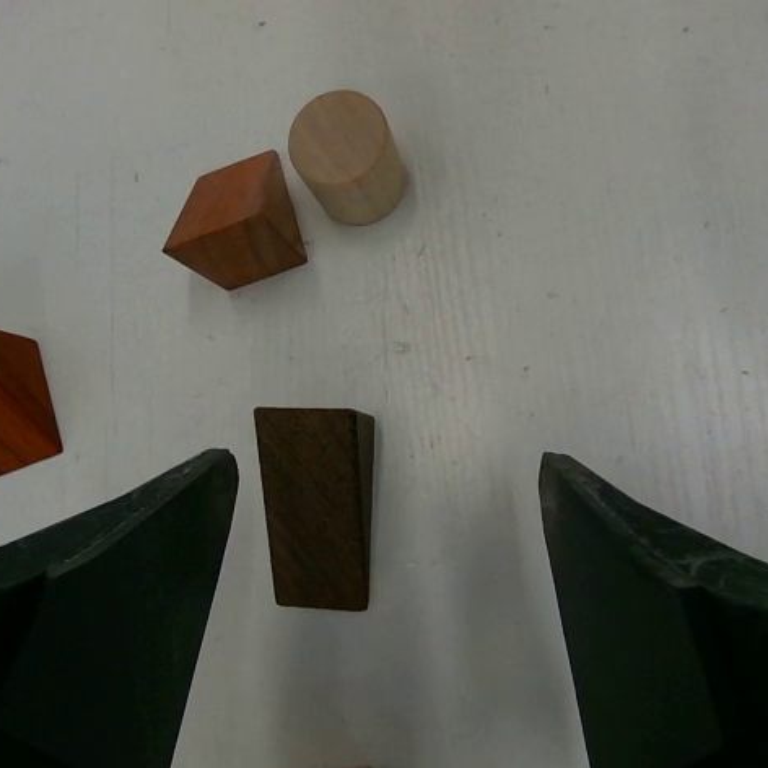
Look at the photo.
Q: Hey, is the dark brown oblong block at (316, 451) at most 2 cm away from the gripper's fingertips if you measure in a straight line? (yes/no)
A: no
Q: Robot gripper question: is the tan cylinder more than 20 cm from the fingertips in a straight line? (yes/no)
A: no
